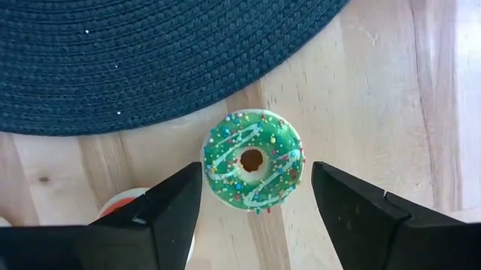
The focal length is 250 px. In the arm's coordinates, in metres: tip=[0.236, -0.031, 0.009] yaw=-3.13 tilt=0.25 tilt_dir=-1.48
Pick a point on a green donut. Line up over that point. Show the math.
Green donut: pixel (252, 131)
Where the gripper would land: (263, 175)
Error right in the image ≈ -0.005 m
Error up in the image ≈ 0.019 m
Image right, in the arm's axes = (cos(yaw), sin(yaw)) = (cos(-3.13), sin(-3.13)) = (-1.000, -0.012)
Image up, in the arm's axes = (-sin(yaw), cos(yaw)) = (0.012, -1.000)
Move = error right * image right + error up * image up = -0.005 * (-1.000, -0.012) + 0.019 * (0.012, -1.000) = (0.005, -0.019) m
Goal = tip + move = (0.236, -0.031) + (0.005, -0.019) = (0.241, -0.050) m
Distance to move = sqrt(0.005^2 + (-0.019)^2) = 0.01965 m
Lined up before moving (within 0.02 m)? 0.01965 < 0.02, so yes
